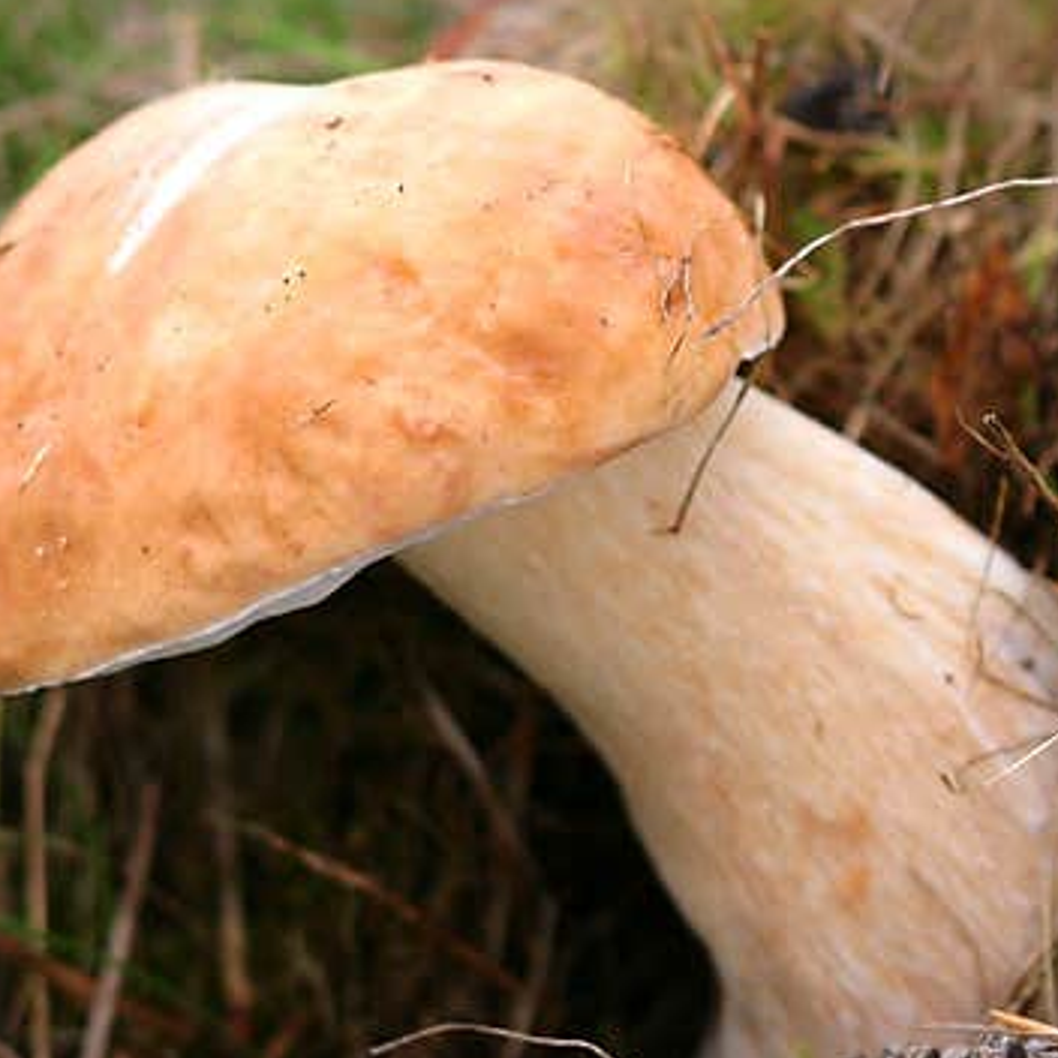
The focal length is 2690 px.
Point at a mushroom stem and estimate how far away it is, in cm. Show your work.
Position in the image: (813, 731)
Edge pixels: (614, 461), (1005, 996)
Apparent size = sqrt((1005 - 614)**2 + (996 - 461)**2) = 663 px
Actual size ~ 6.7 cm
Depth = focal length * actual size / apparent size = 2690 * 6.7 / 663 = 27.2 cm
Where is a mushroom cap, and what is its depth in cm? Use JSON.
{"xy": [290, 362], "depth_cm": 22.3}
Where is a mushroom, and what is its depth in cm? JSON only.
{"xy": [533, 503], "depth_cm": 25.3}
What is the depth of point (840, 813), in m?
0.27
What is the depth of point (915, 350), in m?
0.31
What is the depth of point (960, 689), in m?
0.27
